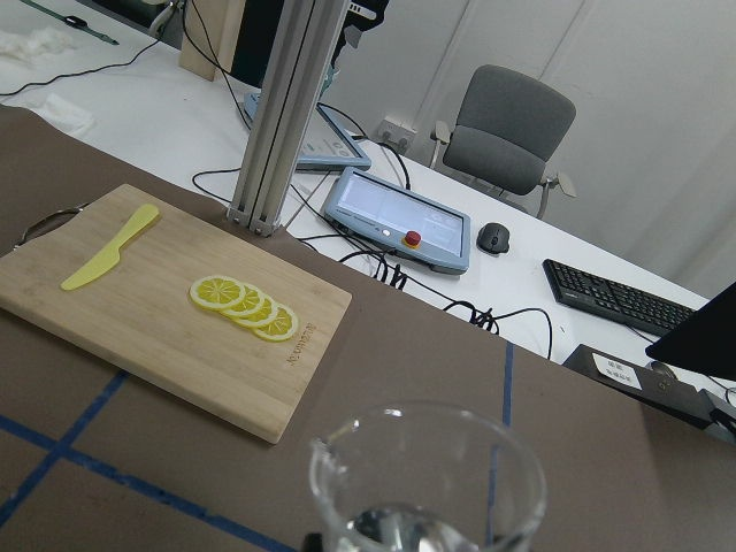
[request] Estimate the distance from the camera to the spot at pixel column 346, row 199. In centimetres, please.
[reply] 104.9 centimeters
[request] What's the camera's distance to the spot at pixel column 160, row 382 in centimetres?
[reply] 49.9 centimeters
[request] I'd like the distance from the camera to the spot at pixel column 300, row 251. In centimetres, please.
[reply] 73.0 centimeters
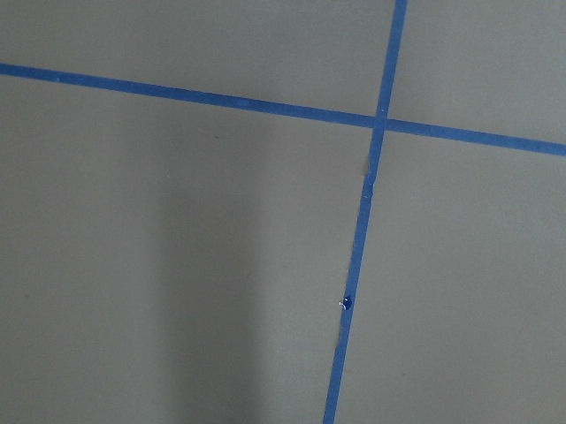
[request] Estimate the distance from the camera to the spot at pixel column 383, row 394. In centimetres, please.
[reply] 37.9 centimeters
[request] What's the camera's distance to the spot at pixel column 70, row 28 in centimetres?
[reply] 36.2 centimeters
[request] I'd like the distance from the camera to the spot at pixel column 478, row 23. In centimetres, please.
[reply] 35.0 centimeters
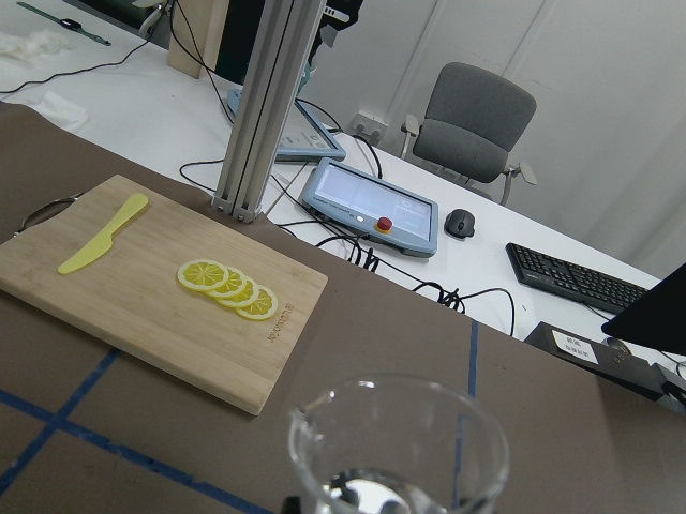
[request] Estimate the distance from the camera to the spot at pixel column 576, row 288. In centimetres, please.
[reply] 114.0 centimeters
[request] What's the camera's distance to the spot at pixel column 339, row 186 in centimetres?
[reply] 108.0 centimeters
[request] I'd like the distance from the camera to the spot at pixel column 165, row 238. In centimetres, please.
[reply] 62.7 centimeters
